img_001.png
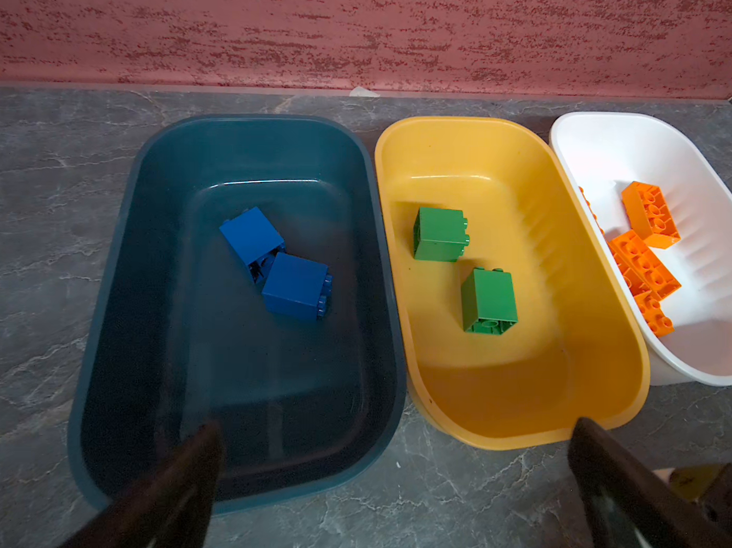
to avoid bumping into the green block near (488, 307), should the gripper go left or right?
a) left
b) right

a

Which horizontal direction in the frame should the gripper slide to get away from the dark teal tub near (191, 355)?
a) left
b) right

b

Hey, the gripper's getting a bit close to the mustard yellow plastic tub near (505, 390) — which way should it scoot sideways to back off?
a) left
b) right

a

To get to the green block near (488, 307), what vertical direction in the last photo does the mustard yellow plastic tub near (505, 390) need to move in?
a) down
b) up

b

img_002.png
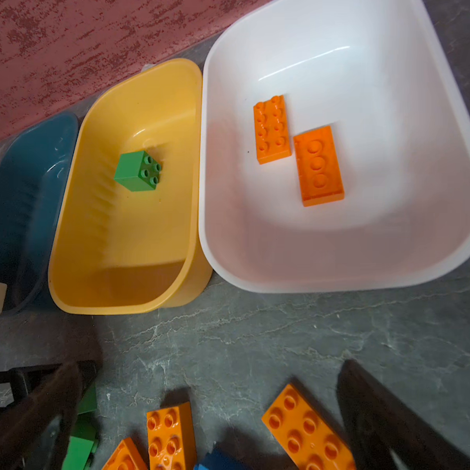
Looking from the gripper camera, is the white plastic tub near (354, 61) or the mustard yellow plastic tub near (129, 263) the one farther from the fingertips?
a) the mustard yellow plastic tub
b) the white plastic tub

b

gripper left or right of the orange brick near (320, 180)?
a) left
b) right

a

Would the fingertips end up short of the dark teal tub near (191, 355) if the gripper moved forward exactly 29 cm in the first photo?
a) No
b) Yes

a

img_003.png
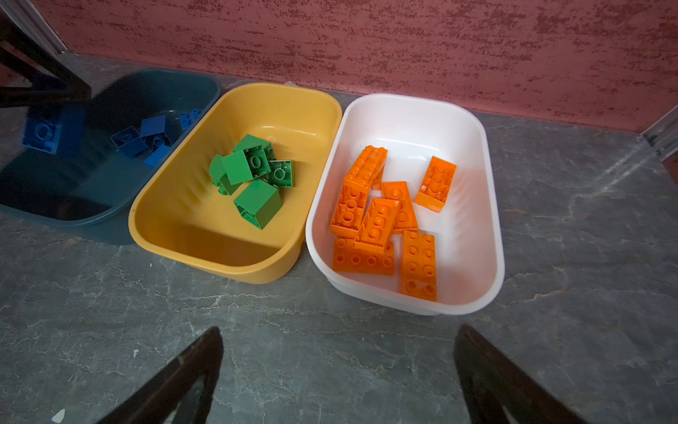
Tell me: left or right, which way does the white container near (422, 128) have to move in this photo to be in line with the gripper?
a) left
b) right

a

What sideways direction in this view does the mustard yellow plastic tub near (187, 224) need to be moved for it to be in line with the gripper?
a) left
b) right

b

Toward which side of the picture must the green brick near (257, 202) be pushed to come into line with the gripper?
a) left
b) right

b

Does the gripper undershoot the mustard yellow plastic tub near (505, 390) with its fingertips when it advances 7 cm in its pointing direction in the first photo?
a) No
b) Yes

b

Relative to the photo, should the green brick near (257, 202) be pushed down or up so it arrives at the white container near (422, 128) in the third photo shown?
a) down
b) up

b

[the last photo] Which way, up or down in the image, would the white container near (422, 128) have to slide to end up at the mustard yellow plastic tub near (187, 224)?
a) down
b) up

a

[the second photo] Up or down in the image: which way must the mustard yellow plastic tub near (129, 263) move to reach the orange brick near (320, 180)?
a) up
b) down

a

